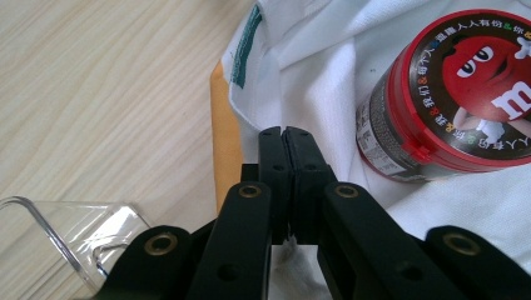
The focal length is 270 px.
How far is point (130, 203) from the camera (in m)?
0.178
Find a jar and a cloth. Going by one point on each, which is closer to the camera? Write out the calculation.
Jar: pixel (443, 116), depth: about 10.0 cm
Cloth: pixel (314, 49), depth: about 16.2 cm
Compare the depths: 10.0 < 16.2
Closer to the camera: jar
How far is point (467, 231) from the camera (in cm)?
6.1
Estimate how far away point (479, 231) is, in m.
0.138
